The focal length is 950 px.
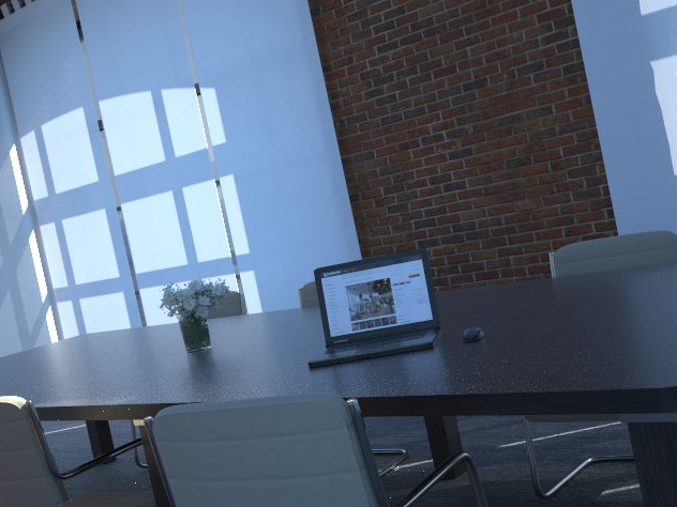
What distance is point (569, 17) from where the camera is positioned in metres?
5.49

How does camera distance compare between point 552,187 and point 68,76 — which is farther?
point 68,76

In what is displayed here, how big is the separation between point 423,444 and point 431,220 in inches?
72.9

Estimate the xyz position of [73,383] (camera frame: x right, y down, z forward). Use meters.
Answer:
(-1.05, 0.52, 3.72)

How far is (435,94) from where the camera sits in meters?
6.12

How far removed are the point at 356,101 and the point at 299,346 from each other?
3.33m

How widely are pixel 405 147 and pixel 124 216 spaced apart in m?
2.94

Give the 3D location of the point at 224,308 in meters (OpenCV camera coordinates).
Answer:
(-0.67, 0.33, 5.58)

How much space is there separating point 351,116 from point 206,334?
298cm

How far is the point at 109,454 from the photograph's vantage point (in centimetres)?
309

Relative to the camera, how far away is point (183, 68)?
7371mm

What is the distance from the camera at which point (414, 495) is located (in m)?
2.06

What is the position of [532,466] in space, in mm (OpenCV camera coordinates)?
(736, 813, 3676)

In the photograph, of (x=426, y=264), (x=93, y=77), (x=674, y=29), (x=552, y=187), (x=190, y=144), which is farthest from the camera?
(x=93, y=77)

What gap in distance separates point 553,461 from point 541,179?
2.08 metres

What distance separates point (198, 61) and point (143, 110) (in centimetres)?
79

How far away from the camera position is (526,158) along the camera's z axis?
229 inches

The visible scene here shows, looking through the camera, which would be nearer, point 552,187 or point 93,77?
point 552,187

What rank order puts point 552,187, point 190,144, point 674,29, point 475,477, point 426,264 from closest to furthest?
point 475,477 → point 426,264 → point 674,29 → point 552,187 → point 190,144

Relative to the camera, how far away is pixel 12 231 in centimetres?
882

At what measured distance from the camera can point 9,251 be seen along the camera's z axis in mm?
8771

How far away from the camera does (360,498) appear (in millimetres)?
1942

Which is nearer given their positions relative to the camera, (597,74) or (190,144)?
(597,74)
